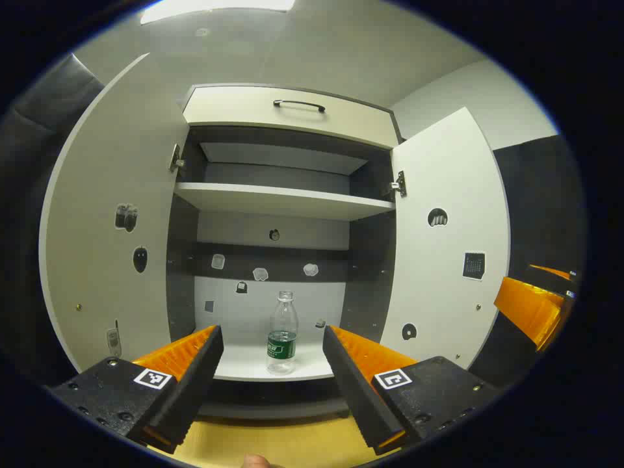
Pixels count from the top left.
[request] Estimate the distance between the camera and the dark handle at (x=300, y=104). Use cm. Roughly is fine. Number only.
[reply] 39
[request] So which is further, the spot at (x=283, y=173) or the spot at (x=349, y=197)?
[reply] spot at (x=283, y=173)
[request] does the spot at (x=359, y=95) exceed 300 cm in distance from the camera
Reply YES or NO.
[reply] NO
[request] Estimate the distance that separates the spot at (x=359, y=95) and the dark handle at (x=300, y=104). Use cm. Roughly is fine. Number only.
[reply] 160
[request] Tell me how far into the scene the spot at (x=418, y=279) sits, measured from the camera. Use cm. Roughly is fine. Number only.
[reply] 33
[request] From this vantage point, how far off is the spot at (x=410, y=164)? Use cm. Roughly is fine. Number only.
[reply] 38
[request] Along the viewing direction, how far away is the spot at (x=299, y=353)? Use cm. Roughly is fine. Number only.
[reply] 46
